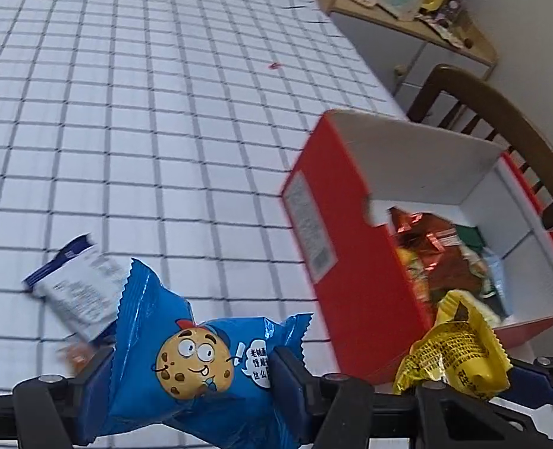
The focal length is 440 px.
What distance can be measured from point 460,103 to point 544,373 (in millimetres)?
926

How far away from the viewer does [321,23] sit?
2.608ft

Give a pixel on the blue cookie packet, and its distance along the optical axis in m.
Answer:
(198, 378), 0.122 m

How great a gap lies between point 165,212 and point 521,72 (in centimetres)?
112.3

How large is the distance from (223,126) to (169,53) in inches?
6.13

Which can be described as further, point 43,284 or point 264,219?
point 264,219

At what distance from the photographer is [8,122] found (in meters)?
0.375

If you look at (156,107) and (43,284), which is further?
(156,107)

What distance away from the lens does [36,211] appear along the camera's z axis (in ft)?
1.076

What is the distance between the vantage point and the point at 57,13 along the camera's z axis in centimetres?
53.1

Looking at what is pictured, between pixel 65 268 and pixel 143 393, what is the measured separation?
0.203 m

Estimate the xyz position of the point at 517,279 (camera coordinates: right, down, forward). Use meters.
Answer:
(0.294, 0.060, 0.479)

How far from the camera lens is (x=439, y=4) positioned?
3.562 feet

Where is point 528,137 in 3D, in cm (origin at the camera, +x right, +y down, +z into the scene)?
(59.0, -20.3, 89.9)

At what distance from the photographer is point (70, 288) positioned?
28.4cm

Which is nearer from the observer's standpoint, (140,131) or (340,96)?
(140,131)

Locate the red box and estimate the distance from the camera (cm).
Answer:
(352, 265), 34.0 cm

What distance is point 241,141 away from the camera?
0.481 m

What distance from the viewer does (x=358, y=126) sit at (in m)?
0.402
